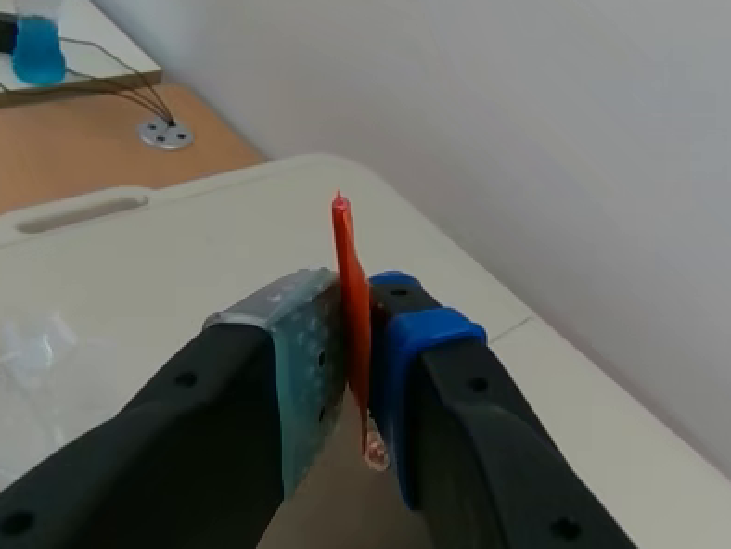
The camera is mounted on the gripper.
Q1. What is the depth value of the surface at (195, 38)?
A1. 111.0 cm

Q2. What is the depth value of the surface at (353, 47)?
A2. 88.6 cm

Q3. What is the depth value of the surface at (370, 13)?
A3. 84.8 cm

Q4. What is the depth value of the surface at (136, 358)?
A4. 49.8 cm

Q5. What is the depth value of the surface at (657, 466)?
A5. 54.0 cm

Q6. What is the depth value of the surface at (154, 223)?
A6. 59.8 cm

